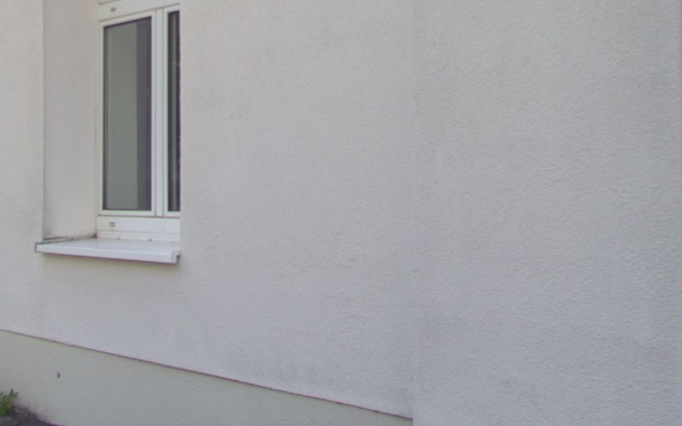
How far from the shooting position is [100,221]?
456 cm

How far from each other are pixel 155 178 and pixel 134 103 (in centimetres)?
84

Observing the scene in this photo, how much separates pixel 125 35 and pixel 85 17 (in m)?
0.31

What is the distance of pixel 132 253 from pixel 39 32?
1351mm

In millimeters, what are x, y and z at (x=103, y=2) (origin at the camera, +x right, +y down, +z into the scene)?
(-1442, -1237, 4483)

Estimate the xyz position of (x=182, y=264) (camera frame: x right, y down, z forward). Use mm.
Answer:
(-864, 272, 4137)

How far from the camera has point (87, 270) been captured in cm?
452

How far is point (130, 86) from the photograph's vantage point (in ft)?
16.1

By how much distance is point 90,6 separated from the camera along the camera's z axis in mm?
4487

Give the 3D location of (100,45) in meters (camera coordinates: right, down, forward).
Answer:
(-1.47, -0.99, 4.54)

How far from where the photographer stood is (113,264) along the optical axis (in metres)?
4.55

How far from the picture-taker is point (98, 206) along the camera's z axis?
459 cm

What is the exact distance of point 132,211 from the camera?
191 inches

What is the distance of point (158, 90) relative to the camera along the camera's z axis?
4223 mm

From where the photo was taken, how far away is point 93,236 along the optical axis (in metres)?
4.58
